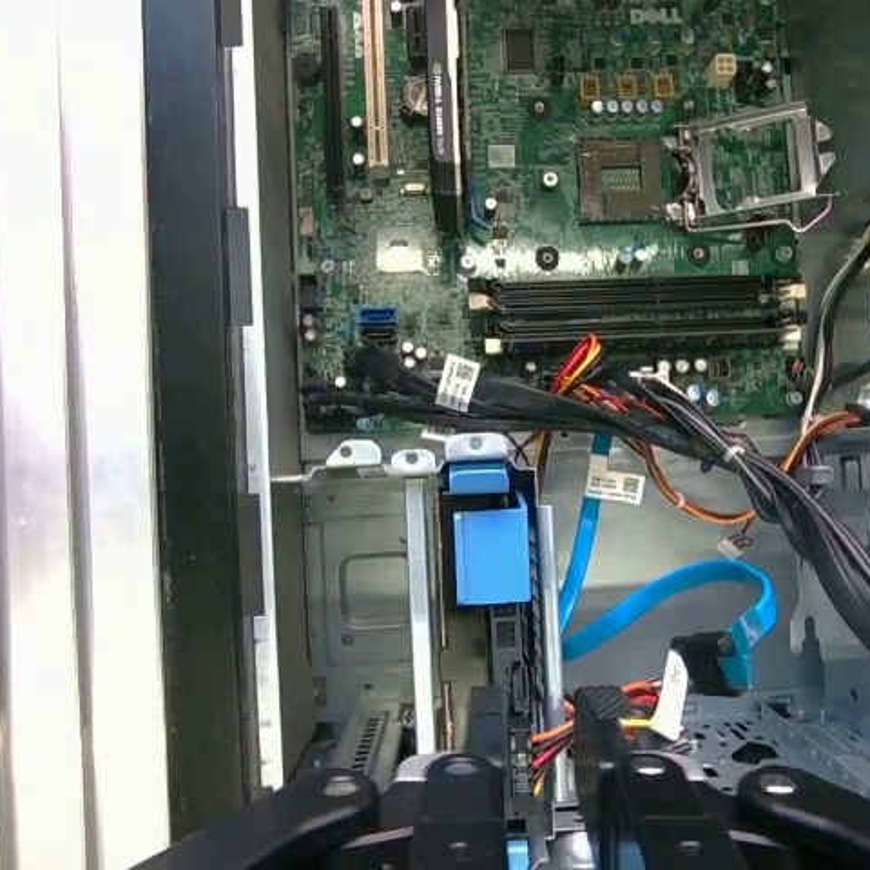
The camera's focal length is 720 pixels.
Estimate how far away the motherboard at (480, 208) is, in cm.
34.5
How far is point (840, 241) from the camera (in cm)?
36.8
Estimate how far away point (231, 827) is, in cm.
9.4
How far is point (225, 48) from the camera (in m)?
0.191
